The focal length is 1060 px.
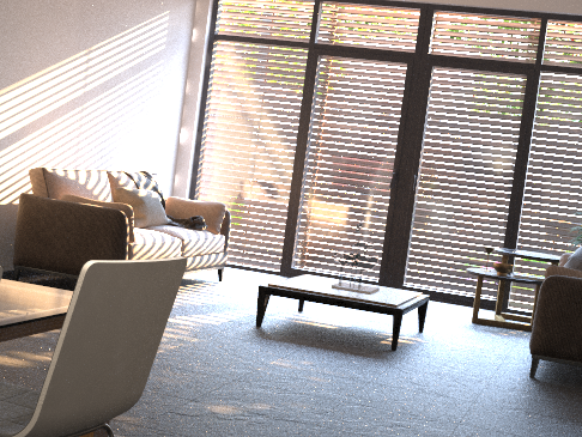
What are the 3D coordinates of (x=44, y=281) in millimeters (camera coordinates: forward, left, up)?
(8379, 1946, -502)

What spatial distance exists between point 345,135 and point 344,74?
624 mm

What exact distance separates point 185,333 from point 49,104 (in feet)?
8.81

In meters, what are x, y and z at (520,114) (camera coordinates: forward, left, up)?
(10.32, -2.23, 1.01)

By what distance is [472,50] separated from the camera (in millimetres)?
10447

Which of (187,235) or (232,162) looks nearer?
(187,235)

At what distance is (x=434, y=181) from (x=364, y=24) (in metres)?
1.75

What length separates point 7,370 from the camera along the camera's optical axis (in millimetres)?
5218

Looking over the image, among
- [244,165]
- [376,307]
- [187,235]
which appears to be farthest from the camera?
[244,165]

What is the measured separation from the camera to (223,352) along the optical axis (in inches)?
252

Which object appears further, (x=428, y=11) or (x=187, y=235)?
(x=428, y=11)

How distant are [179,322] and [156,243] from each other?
1167mm

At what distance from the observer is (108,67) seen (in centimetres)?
943

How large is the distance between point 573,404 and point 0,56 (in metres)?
4.70

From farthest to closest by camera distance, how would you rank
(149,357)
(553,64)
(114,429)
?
(553,64) → (114,429) → (149,357)

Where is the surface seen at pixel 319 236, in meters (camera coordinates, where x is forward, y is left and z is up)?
(10.93, -0.29, -0.18)

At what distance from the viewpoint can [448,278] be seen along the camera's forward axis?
10548mm

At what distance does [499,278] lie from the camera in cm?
905

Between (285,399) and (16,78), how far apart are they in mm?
3916

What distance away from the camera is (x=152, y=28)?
10.2 meters

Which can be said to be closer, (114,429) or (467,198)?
(114,429)

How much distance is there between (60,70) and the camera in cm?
865

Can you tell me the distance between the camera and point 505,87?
10.4 metres
